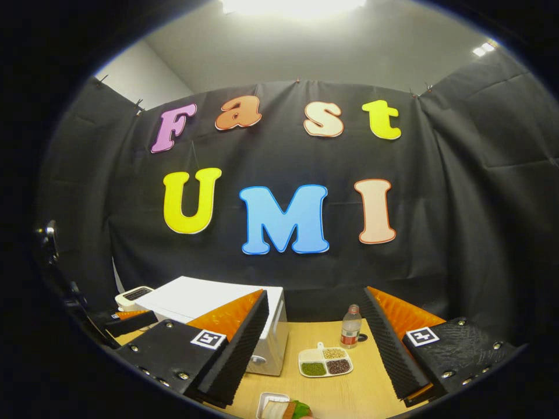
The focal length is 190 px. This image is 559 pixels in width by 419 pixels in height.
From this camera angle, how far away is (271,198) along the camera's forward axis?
747mm

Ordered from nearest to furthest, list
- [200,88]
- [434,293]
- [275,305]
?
[275,305] → [434,293] → [200,88]

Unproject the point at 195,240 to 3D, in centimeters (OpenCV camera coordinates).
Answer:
(-37.4, 14.9, 75.3)

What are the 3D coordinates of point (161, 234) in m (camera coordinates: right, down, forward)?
(-0.578, 0.126, 0.760)

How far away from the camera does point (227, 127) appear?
772 mm

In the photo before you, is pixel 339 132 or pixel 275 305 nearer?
pixel 275 305

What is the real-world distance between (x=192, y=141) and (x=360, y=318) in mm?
1056

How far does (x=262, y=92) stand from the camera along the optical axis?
0.788m

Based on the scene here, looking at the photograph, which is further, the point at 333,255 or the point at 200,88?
the point at 200,88

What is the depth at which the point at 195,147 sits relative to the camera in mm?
779

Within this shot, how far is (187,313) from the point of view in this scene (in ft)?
1.194

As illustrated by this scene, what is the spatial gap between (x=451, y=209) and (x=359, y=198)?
0.450 m

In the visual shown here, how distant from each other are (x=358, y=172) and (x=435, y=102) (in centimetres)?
70.2

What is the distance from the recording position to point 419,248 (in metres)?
0.626

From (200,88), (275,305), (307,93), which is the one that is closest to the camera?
(275,305)

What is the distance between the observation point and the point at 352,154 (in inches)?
28.69

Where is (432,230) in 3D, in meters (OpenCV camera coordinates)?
(0.664, 0.106, 0.615)

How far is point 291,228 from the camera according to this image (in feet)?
2.406

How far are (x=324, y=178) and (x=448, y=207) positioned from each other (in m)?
0.605

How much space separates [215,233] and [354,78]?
1.274 meters

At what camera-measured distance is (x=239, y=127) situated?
773mm

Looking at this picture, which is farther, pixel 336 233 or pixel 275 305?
pixel 336 233

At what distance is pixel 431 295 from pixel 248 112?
1.327 m
